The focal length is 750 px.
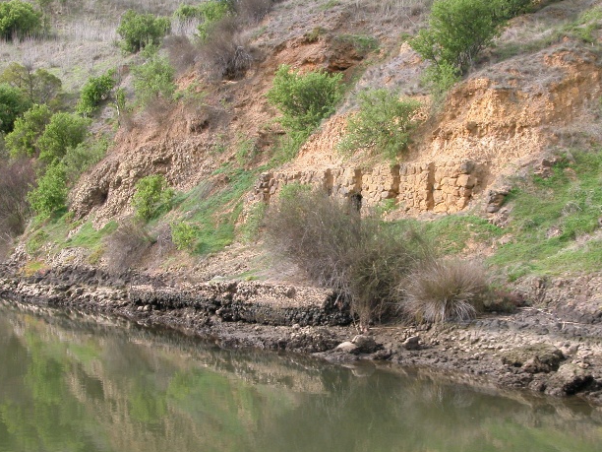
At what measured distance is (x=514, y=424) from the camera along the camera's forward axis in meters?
12.2

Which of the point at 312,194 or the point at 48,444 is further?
the point at 312,194

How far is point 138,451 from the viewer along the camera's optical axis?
446 inches

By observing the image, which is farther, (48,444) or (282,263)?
(282,263)

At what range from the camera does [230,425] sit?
12.8m

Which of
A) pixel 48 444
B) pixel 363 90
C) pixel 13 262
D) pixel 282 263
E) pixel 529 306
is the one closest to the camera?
pixel 48 444

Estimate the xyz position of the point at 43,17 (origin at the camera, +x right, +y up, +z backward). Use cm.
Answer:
(-2139, 1735, -6389)

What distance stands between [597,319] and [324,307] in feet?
21.5

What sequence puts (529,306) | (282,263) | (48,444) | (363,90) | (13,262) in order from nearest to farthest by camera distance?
(48,444) → (529,306) → (282,263) → (363,90) → (13,262)

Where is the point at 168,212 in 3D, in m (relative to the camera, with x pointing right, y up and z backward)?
(-5.07, 0.52, -29.02)

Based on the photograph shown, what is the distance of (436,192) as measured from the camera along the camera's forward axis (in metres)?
21.1

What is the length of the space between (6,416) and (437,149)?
14.0 metres

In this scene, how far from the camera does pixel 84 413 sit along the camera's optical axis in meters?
13.7

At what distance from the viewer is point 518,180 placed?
1988 centimetres

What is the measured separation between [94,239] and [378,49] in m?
13.7

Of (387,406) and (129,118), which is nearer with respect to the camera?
(387,406)

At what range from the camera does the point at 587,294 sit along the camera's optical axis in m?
15.2

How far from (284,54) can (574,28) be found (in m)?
12.8

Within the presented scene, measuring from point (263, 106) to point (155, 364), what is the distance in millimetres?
15711

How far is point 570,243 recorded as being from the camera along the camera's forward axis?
678 inches

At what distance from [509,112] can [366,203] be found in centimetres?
490

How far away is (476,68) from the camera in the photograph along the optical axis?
2334 centimetres

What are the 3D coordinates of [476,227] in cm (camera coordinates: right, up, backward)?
(457, -5, -1929)
